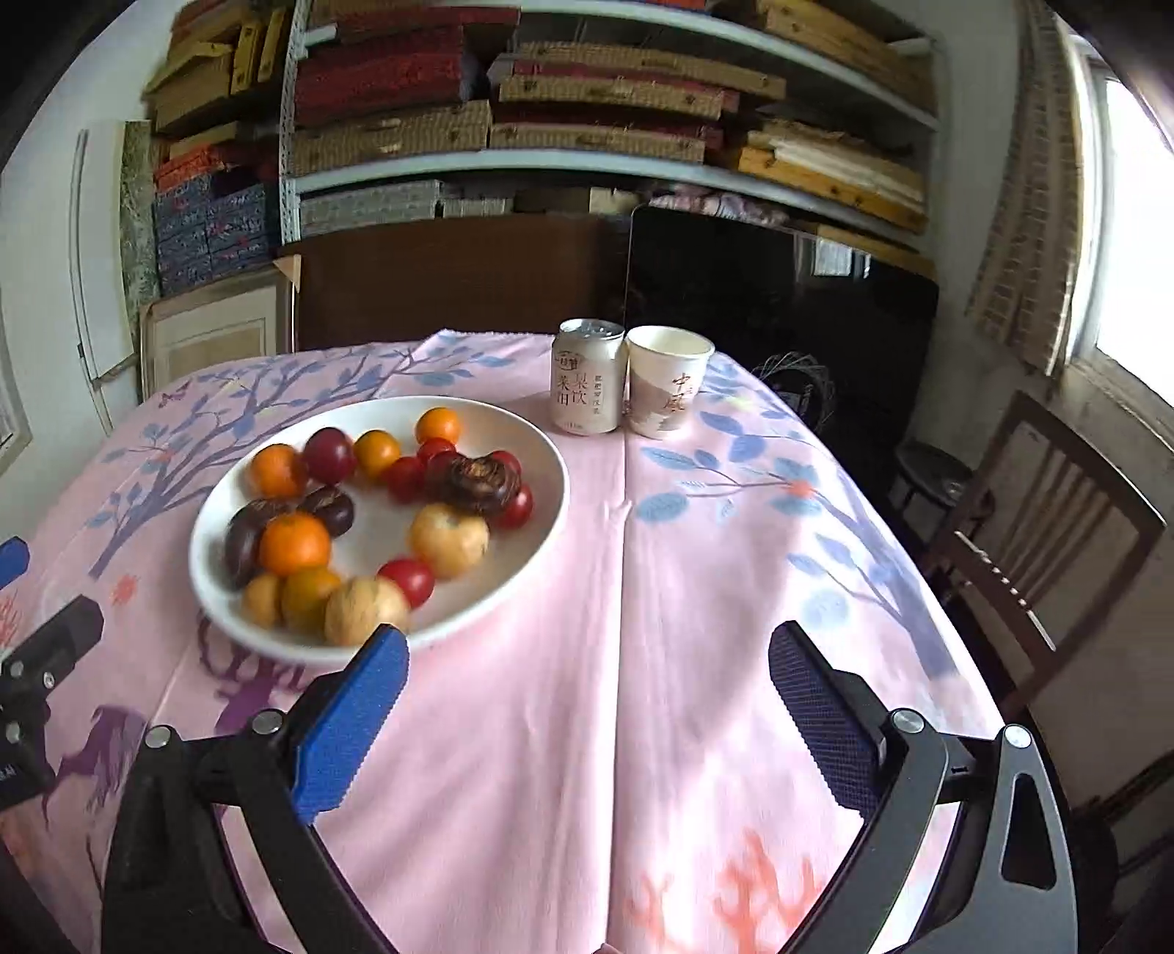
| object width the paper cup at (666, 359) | 6.0cm |
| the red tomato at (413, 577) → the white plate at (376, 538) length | 7.3cm |
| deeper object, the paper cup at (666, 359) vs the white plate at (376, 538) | The paper cup |
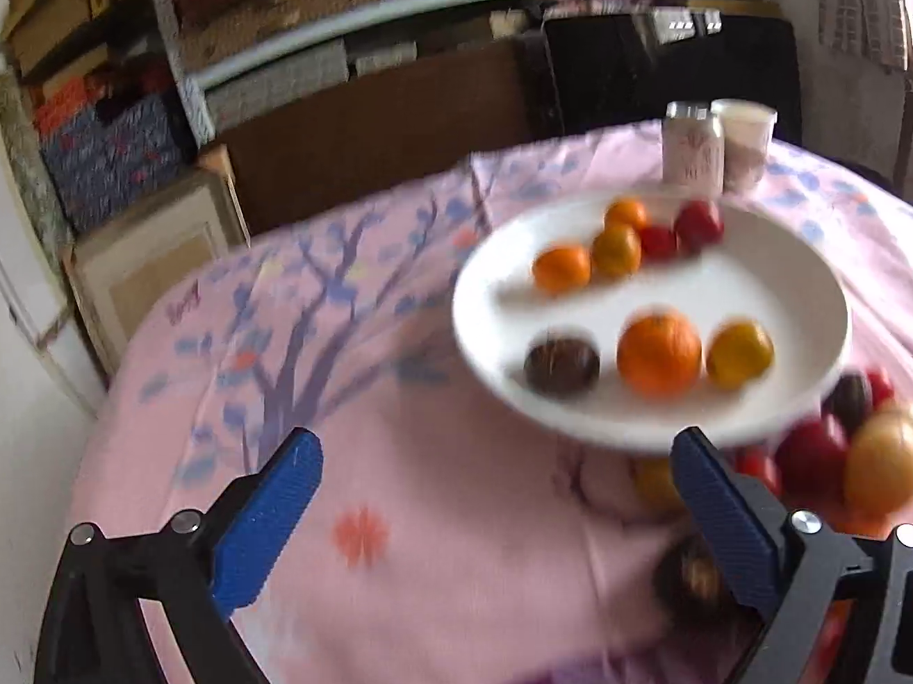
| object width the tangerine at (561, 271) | 4.0cm |
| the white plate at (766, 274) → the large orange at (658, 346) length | 14.7cm |
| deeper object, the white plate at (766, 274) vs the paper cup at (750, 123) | The paper cup |
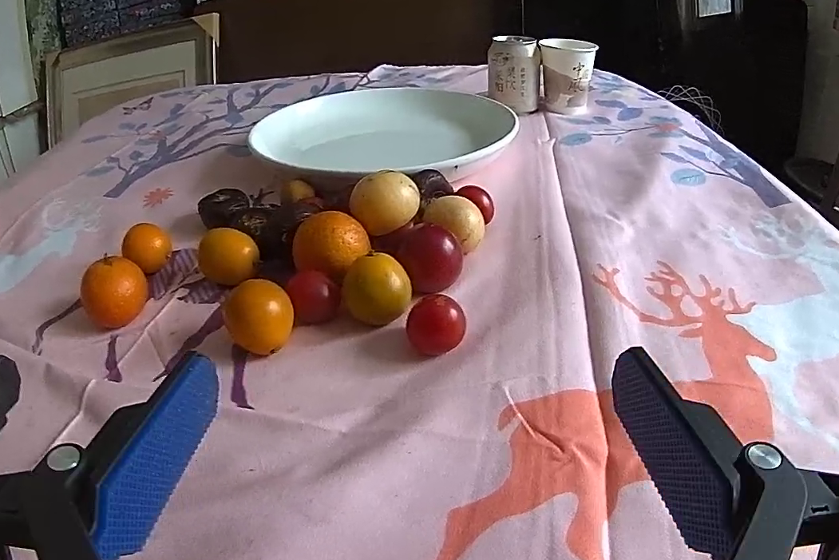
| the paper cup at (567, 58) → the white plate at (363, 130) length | 24.9cm |
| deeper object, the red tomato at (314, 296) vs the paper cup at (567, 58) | The paper cup |
